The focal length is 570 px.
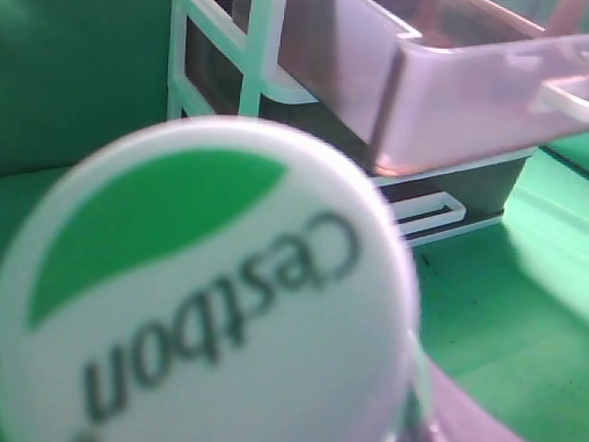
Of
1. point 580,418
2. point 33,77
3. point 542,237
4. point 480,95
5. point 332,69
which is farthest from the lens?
point 542,237

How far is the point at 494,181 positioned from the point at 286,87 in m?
0.299

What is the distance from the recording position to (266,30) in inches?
15.19

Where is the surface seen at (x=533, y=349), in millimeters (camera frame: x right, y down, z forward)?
(210, 113, 512)

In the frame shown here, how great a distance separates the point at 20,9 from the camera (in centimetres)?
50.3

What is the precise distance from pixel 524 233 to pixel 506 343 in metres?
0.180

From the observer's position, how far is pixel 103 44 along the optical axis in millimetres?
555

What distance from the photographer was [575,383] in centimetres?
49.1

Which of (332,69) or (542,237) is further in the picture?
(542,237)

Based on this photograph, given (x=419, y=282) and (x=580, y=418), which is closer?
(x=580, y=418)

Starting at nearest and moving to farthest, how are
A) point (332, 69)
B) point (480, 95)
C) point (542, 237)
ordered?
point (480, 95)
point (332, 69)
point (542, 237)

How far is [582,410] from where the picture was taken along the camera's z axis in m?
0.470

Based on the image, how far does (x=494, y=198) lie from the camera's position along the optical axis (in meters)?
0.626

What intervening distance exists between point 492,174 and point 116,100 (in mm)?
396

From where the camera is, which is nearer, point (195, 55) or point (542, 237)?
point (195, 55)

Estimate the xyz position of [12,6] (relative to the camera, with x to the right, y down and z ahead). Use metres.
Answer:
(-0.248, -0.189, 0.498)

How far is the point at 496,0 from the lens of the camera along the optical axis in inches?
17.37

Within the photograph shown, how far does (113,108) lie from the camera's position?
0.597 metres

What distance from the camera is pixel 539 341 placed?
52.2cm

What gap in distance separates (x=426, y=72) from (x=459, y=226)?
14.83 inches

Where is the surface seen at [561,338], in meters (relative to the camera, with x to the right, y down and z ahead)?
(0.242, 0.106, 0.530)

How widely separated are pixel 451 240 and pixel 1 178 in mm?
471

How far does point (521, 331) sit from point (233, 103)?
0.327 m
